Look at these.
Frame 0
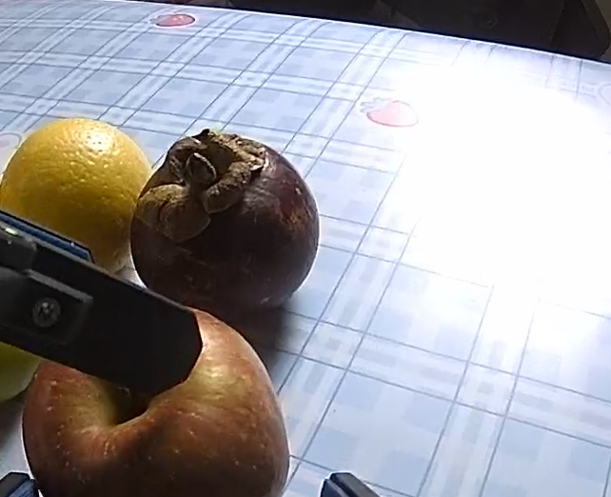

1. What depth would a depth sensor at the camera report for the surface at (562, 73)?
approximately 354mm
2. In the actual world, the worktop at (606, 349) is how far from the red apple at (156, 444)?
approximately 155mm
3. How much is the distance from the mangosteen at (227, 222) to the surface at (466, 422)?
approximately 90mm
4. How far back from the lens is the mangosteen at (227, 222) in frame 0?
approximately 202mm
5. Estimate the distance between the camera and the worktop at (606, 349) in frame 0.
approximately 216mm
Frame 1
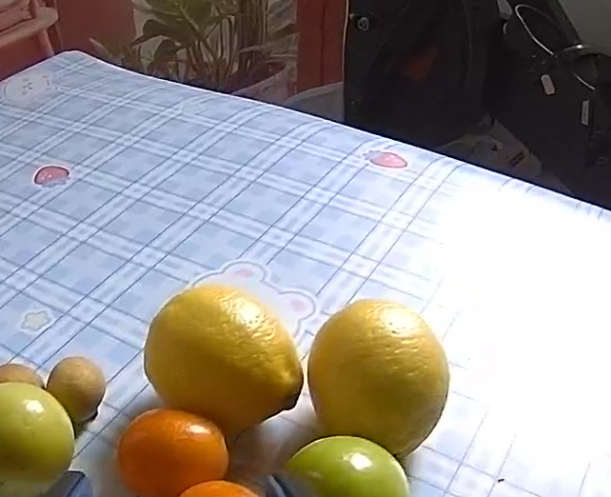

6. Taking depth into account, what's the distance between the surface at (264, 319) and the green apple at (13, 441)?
approximately 104mm
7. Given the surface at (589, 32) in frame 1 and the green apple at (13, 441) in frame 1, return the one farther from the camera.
the surface at (589, 32) in frame 1
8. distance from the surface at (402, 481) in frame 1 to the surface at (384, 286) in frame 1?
approximately 154mm
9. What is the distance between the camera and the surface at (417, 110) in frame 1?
approximately 1206mm
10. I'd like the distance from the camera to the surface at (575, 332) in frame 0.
approximately 223mm
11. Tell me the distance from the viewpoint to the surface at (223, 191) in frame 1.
approximately 425mm
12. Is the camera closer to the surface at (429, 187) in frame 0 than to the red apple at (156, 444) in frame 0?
nope
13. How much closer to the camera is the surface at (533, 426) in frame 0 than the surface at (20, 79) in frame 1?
383mm
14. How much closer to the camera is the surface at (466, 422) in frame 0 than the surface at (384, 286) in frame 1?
155mm
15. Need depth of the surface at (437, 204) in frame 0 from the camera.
approximately 276mm
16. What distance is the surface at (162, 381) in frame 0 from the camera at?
approximately 129mm
